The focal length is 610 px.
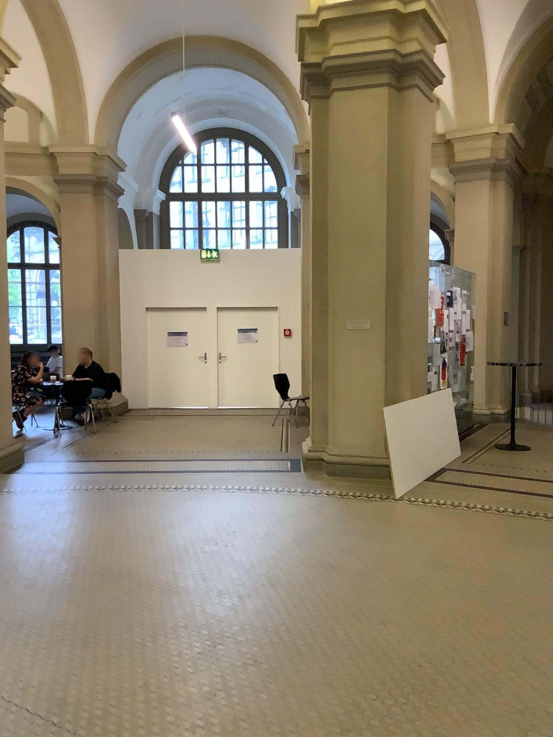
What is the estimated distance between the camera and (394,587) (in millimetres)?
3629

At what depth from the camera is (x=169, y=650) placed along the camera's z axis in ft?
9.61

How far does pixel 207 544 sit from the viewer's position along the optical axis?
4352mm

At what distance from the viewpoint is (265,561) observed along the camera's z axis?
13.2 feet

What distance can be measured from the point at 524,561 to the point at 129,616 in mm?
2529

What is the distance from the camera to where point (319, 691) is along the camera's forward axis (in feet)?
8.53

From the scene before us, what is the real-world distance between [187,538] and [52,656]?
1654 mm

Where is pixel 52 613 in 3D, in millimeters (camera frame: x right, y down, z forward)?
(-1217, 1331, 3305)

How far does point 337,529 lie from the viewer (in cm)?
464

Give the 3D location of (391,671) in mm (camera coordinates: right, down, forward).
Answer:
(511, 1364, 2748)

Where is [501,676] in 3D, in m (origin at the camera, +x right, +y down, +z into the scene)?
(0.98, 1.37, 2.70)

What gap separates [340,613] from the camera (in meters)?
3.30

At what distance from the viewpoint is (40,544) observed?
4363 millimetres

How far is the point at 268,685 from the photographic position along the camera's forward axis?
264 centimetres
